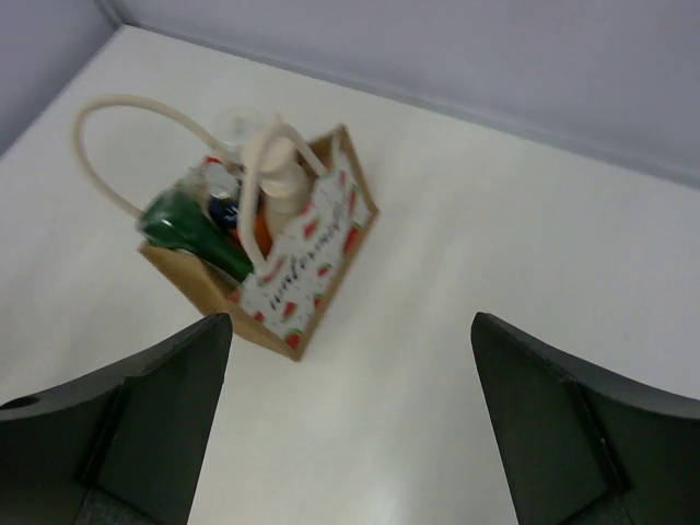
The point at (70, 67) lies at roughly 77.3 cm from the camera.
The point at (487, 246) lies at roughly 51.9 cm from the camera.
The point at (436, 32) lies at roughly 52.4 cm from the camera.
The point at (214, 201) lies at roughly 43.1 cm from the camera.
The point at (501, 330) lies at roughly 12.2 cm from the camera.
